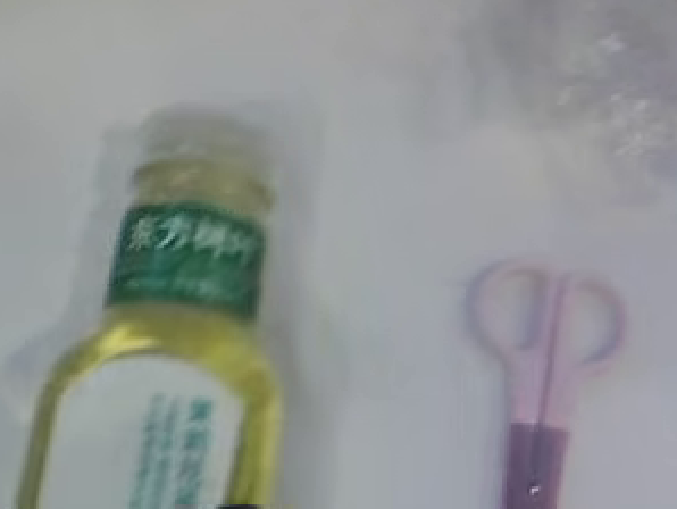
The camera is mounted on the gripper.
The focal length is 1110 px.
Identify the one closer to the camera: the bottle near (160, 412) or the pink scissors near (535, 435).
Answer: The bottle sits closer.
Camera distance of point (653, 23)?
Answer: Close to 15.8 inches.
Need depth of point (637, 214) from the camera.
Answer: It's roughly 14.7 inches from the lens.
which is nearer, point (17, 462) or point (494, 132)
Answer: The nearer one is point (17, 462).
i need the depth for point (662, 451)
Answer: Around 13.7 inches.
